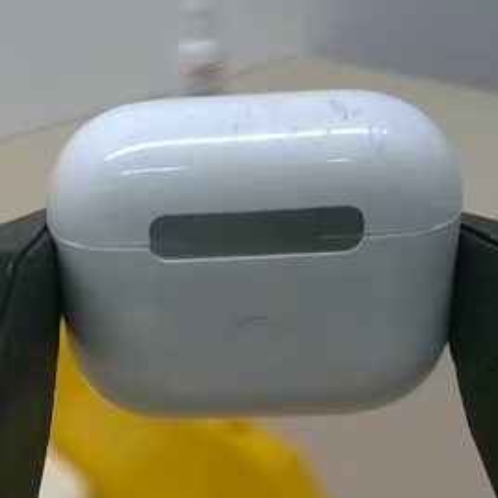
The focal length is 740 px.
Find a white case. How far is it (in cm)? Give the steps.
Pixel: (253, 173)
Endpoints: (60, 263), (455, 246)
Size in pixels = √((455 - 60)² + (263 - 246)²) = 395 px
Actual size ≈ 4.7 cm
Distance from the camera = focal length · actual size / size in pixels = 740 · 4.7 / 395 = 8.8 cm
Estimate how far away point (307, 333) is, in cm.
8.8
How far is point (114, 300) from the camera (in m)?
0.087
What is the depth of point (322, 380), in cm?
9.0
